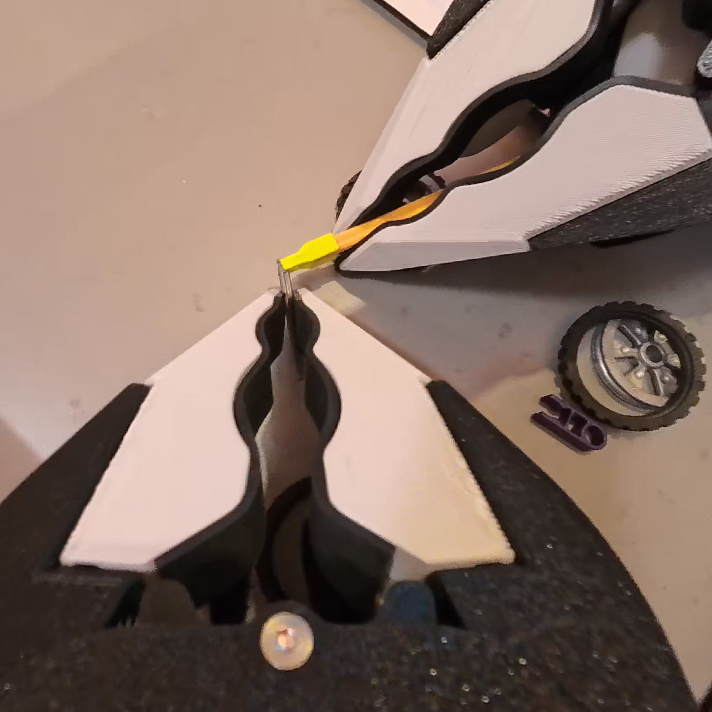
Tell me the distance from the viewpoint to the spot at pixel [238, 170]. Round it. 7 in from the camera.
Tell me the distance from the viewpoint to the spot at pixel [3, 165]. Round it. 6 in from the camera.
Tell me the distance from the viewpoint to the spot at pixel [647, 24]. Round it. 5 in from the camera.
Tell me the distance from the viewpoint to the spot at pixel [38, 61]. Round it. 7 in from the camera.
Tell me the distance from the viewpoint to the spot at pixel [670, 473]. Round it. 7 in from the camera.
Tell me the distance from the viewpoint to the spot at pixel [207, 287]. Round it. 6 in from the camera.
